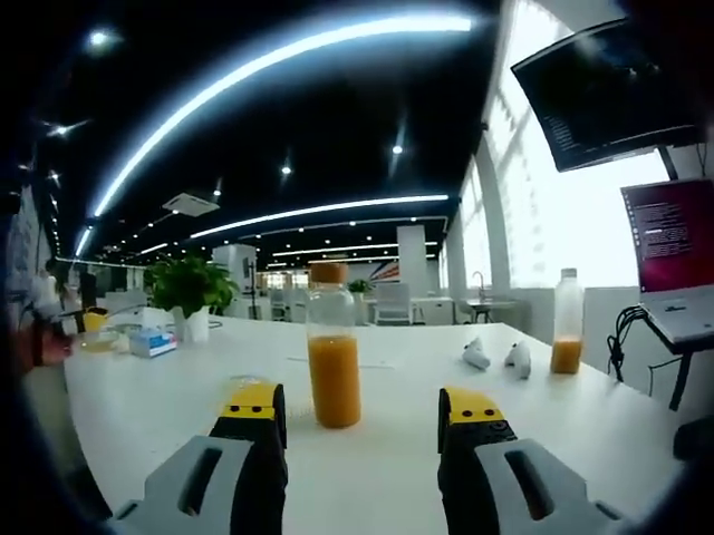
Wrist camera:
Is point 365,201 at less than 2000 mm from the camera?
No

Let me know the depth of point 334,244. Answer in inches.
201.0 in

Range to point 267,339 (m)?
0.809 m

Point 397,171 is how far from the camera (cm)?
355.4 cm

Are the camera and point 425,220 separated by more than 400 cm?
Yes

